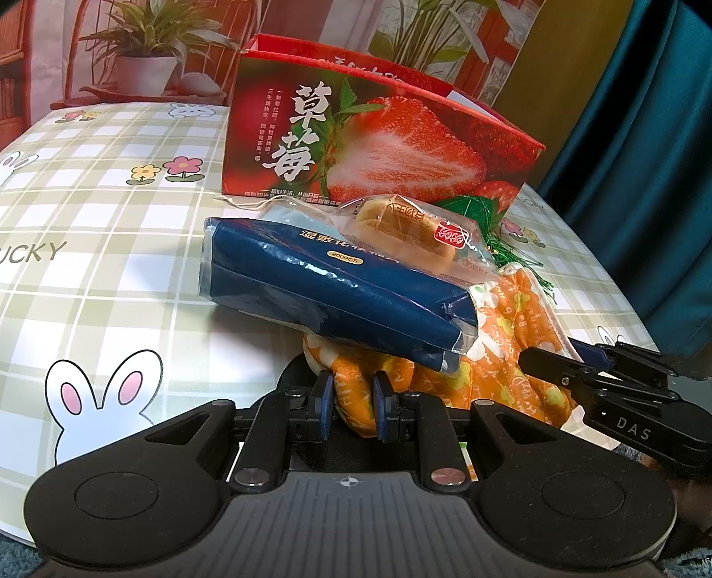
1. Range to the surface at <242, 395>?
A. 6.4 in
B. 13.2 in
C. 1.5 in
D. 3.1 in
A
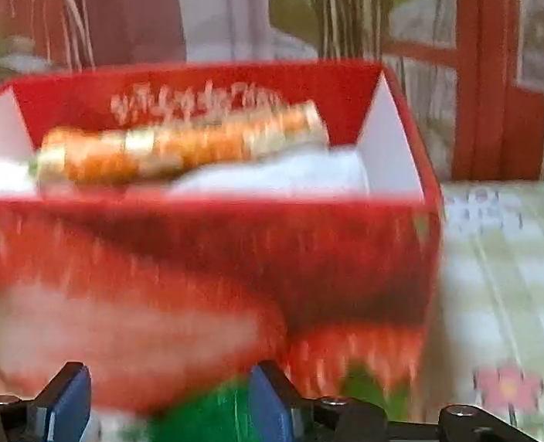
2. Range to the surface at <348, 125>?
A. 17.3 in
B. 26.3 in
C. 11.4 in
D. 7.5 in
A
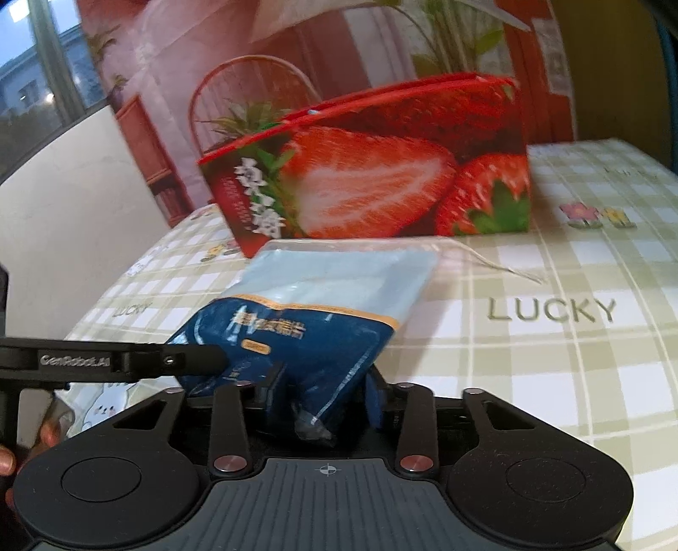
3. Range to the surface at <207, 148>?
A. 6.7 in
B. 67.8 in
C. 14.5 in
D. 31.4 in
D
